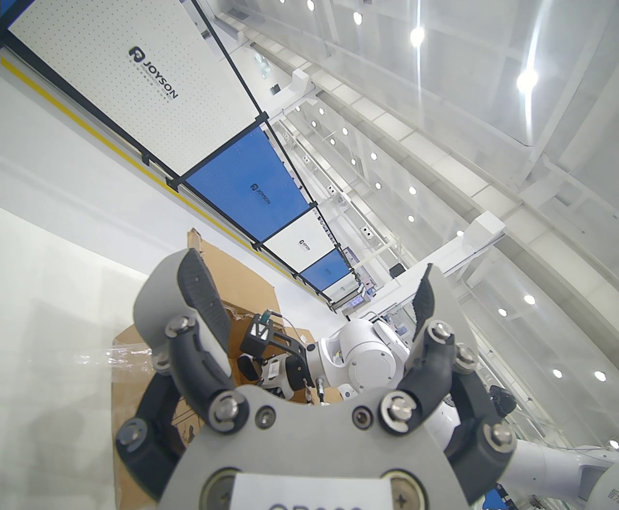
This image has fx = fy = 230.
For this image, determine the depth of the point at (139, 146). Round it.
6 feet, roughly.
Identify whichever of the point at (277, 281) and the box @ (228, 276) lies farther from the camera.
The point at (277, 281) is further.
what depth is the point at (551, 182) at
Round it.
22 feet, roughly.
For the point at (276, 146) and the point at (89, 275), how much farther from the camera is the first? Round it.
Roughly 7 feet.
